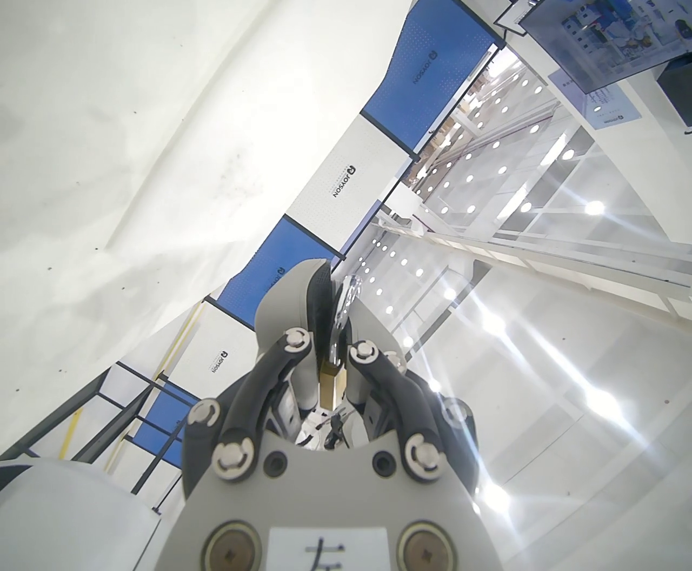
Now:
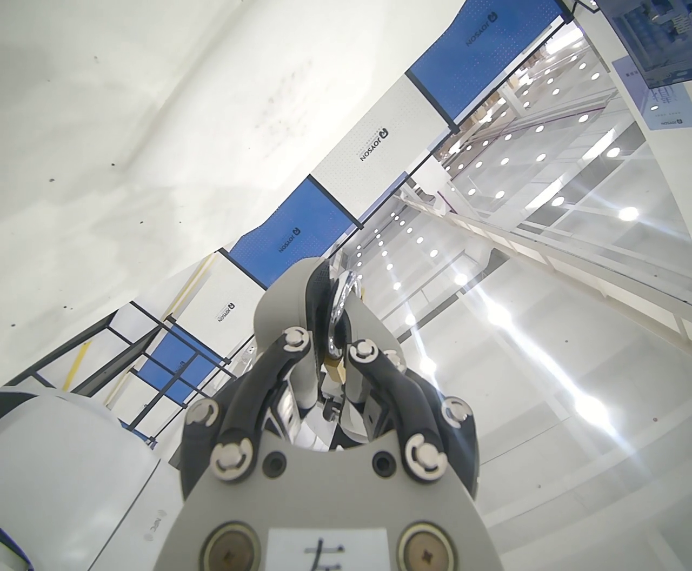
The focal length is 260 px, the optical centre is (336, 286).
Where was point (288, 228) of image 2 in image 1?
[273, 268]
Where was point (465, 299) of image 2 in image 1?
[458, 312]
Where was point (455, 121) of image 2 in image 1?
[415, 150]
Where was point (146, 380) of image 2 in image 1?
[143, 446]
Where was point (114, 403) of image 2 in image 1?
[112, 471]
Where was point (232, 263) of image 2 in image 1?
[220, 310]
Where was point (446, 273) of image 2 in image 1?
[435, 290]
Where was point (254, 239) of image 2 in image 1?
[241, 284]
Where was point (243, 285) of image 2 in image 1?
[234, 331]
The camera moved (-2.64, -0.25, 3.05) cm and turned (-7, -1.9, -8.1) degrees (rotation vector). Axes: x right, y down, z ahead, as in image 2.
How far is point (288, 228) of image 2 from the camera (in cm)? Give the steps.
In image 1: (273, 268)
Lens distortion: small
With the camera's turn undone = (273, 268) rotated by (7, 1.9, 8.1) degrees = (286, 228)
Shift in x = 286 − 288 = -2 px, too small to triangulate
Estimated depth ≈ 331.9 cm
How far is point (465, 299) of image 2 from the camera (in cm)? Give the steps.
In image 1: (458, 312)
Lens distortion: small
With the camera's turn undone = (458, 312) rotated by (7, 1.9, 8.1) degrees = (465, 298)
Shift in y = 298 − 299 = -1 px, too small to triangulate
Estimated depth ≈ 882.7 cm
